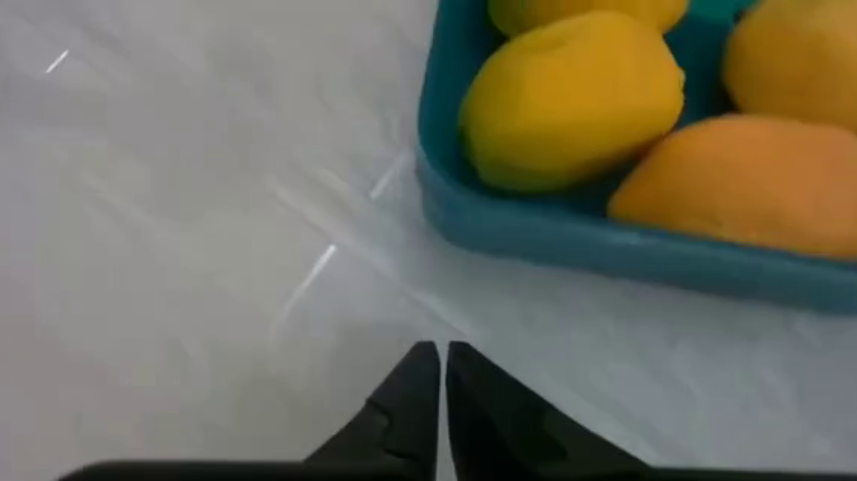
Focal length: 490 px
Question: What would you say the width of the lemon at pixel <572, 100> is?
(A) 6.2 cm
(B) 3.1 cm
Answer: (A)

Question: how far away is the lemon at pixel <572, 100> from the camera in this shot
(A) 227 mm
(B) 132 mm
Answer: (B)

